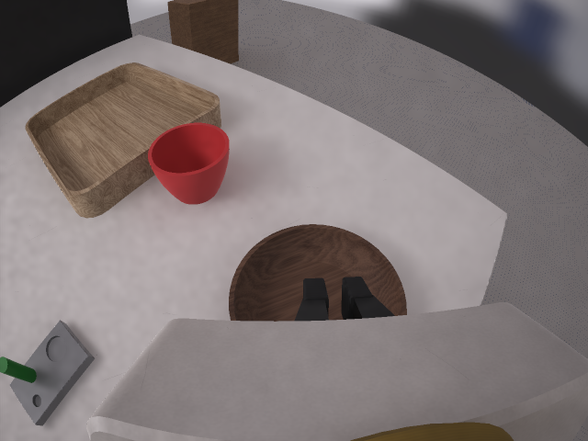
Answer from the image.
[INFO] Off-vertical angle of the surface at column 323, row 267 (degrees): 89
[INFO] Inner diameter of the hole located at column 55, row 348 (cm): 2.4
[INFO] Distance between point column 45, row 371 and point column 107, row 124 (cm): 34.8
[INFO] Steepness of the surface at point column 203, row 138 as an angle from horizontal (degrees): 80
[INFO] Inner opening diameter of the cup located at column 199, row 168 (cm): 7.3
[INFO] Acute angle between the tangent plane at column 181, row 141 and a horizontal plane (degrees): 80
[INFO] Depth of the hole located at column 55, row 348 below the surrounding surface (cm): 0.3
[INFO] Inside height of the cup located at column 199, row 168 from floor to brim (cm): 5.2
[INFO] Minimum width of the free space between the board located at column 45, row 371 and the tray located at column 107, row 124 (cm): 12.1
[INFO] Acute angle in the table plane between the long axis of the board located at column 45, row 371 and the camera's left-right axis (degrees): 59
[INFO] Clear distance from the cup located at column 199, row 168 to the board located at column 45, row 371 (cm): 16.1
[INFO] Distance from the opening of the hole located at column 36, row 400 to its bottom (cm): 0.4
